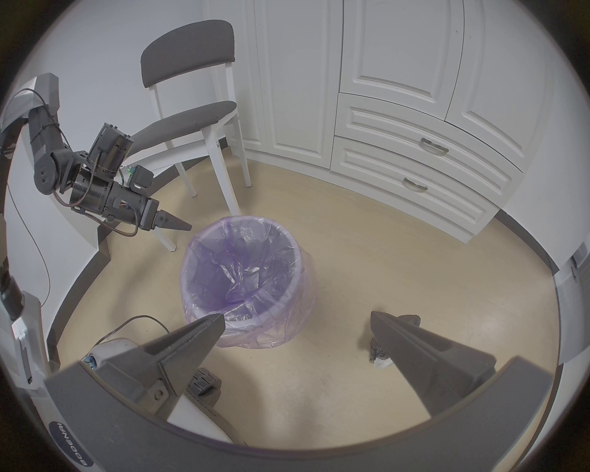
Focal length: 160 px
Between pixel x=272, y=350 and pixel x=438, y=230, the nearer to the camera turns out to be pixel x=272, y=350.
Judging by eye, pixel x=251, y=243 is 13.5 inches from the camera.
From the viewpoint of this photo, pixel x=378, y=285 is 18.8 inches away.
From the lens, pixel x=283, y=108 is about 25.1 inches away.
Pixel x=179, y=250 appears at a camera distance of 22.6 inches.
